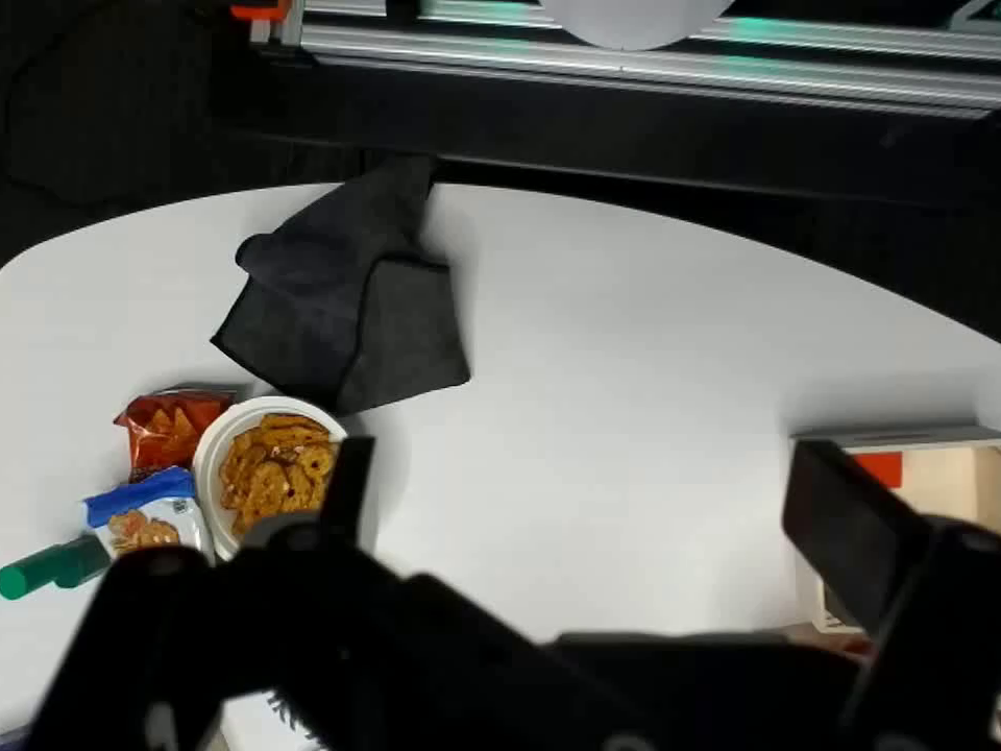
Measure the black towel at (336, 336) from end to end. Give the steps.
True size ≈ 17.7 cm
Opposite edges: (313, 202), (350, 412)
Size in the image = √((350 - 313)² + (412 - 202)²) = 213 px
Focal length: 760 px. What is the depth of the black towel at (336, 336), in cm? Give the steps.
Distance from the camera = focal length · true size / size in the image = 760 · 17.7 / 213 = 63.2 cm
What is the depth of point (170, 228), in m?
0.689
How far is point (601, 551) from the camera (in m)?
0.632
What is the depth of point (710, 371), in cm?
59.8
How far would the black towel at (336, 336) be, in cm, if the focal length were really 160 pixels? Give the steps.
Distance from the camera = focal length · true size / size in the image = 160 · 17.7 / 213 = 13.3 cm
